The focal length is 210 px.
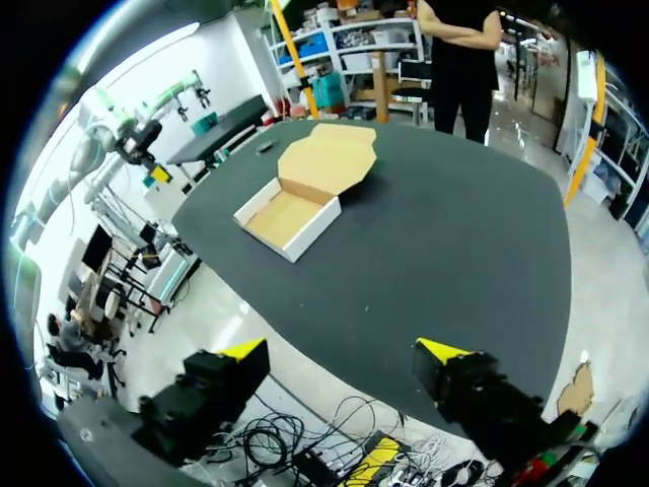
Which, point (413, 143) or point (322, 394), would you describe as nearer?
point (413, 143)

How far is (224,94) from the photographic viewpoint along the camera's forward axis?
2.198 m

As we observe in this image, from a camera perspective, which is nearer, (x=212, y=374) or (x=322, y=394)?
(x=212, y=374)

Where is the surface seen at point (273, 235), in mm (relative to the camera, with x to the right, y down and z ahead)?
(-136, -52, 424)

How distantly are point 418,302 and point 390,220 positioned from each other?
162 mm

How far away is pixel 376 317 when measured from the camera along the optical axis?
0.293 metres

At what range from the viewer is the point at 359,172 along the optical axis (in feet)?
1.226

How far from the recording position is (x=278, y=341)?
3.412 ft

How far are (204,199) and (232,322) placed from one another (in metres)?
0.866

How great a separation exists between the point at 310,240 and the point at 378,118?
258.7cm

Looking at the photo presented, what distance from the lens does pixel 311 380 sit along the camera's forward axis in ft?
2.904

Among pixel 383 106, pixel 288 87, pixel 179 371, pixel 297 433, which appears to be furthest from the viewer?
pixel 288 87

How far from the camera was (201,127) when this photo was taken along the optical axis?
1.539 metres

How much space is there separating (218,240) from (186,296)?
4.657 feet

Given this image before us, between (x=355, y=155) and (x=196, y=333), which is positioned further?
(x=196, y=333)

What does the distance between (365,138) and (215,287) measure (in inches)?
58.34

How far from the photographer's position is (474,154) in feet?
1.456

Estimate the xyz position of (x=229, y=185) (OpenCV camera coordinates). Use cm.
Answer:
(-37.0, -25.6, 61.8)

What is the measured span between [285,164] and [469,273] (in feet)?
1.510

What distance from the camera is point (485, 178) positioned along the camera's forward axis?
38.9 centimetres

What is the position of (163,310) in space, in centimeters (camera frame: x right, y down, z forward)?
(-162.4, 46.2, 143.1)

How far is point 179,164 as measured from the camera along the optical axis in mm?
1629

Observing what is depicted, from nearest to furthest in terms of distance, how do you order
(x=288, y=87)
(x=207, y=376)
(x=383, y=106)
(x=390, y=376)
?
1. (x=207, y=376)
2. (x=390, y=376)
3. (x=383, y=106)
4. (x=288, y=87)
